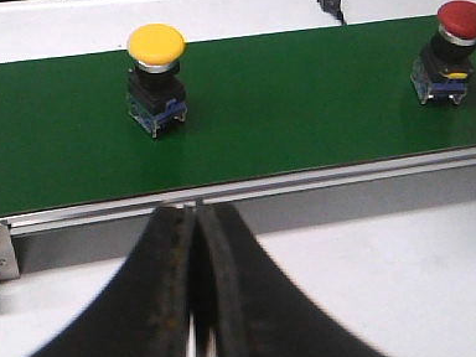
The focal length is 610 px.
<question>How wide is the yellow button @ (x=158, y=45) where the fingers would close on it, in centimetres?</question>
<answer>I'd estimate 4 cm.</answer>
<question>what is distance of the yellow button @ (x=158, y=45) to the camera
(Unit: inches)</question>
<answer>Around 15 in.</answer>
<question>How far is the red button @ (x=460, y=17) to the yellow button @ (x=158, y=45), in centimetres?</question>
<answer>I get 21 cm.</answer>
